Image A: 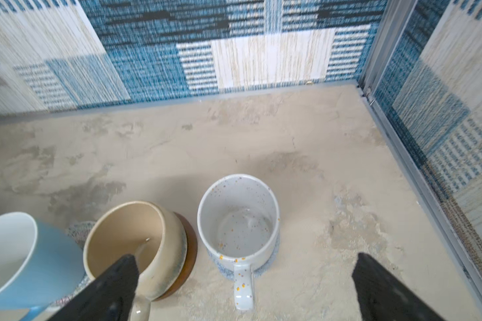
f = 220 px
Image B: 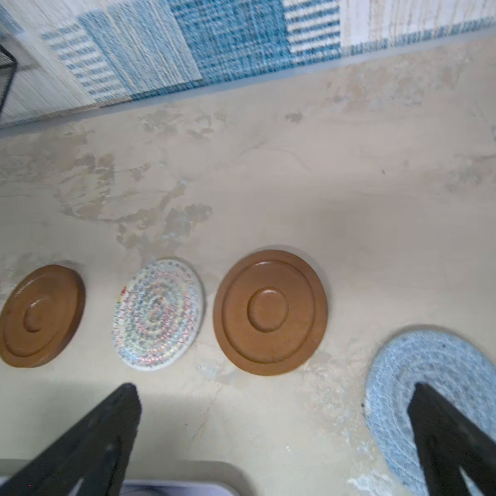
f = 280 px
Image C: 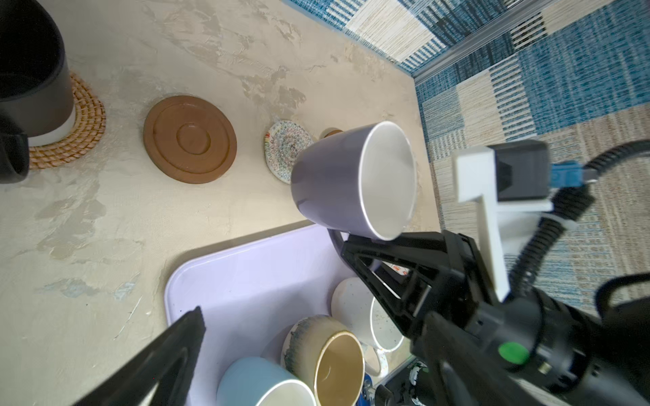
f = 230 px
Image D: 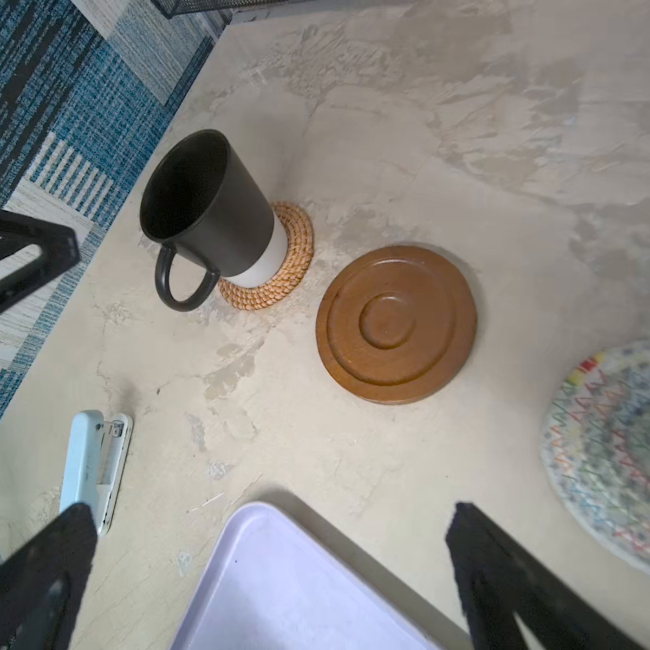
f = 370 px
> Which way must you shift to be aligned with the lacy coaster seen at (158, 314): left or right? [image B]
Left, no doubt.
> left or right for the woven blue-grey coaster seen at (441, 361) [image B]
Right, I think.
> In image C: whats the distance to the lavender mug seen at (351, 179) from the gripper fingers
Close to 0.093 meters.
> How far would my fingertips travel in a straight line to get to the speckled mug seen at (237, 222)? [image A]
0.237 meters away.
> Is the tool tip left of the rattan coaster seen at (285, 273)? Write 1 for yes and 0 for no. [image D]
1
